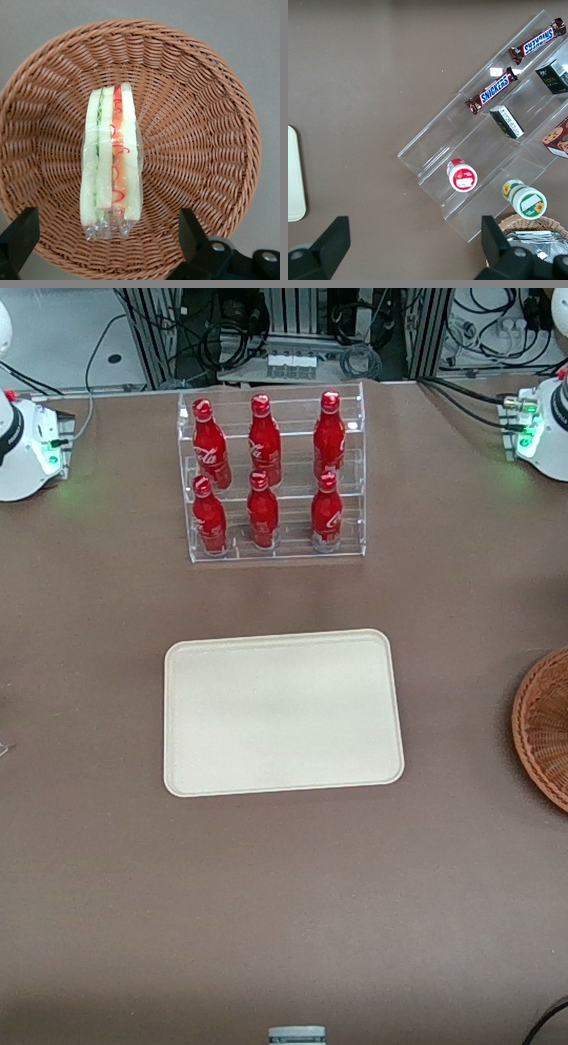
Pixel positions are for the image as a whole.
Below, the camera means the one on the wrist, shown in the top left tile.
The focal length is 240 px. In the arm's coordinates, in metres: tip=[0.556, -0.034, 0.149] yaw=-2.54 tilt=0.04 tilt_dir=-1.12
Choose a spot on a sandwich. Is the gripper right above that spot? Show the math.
Sandwich: at (110, 150)
Spot straight below the gripper: (112, 197)
Error right in the picture ≈ -0.002 m
Error up in the picture ≈ 0.033 m
Picture right, in the arm's axes = (cos(yaw), sin(yaw)) = (cos(-2.54), sin(-2.54)) = (-0.824, -0.566)
Picture up, in the arm's axes = (-sin(yaw), cos(yaw)) = (0.566, -0.824)
Move = error right × picture right + error up × picture up = -0.002 × (-0.824, -0.566) + 0.033 × (0.566, -0.824) = (0.020, -0.026) m
Target = tip + move = (0.556, -0.034) + (0.020, -0.026) = (0.576, -0.060) m
Length of the move = √(0.020² + (-0.026)²) = 0.033 m
Lined up (within 0.02 m)? 0.033 ≥ 0.02, so no
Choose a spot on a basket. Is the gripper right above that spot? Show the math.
Basket: at (194, 138)
Spot straight below the gripper: (112, 197)
Error right in the picture ≈ 0.093 m
Error up in the picture ≈ 0.032 m
Picture right, in the arm's axes = (cos(yaw), sin(yaw)) = (cos(-2.54), sin(-2.54)) = (-0.824, -0.566)
Picture up, in the arm's axes = (-sin(yaw), cos(yaw)) = (0.566, -0.824)
Move = error right × picture right + error up × picture up = 0.093 × (-0.824, -0.566) + 0.032 × (0.566, -0.824) = (-0.059, -0.079) m
Target = tip + move = (0.556, -0.034) + (-0.059, -0.079) = (0.497, -0.113) m
Length of the move = √((-0.059)² + (-0.079)²) = 0.099 m
Lined up (within 0.02 m)? 0.099 ≥ 0.02, so no
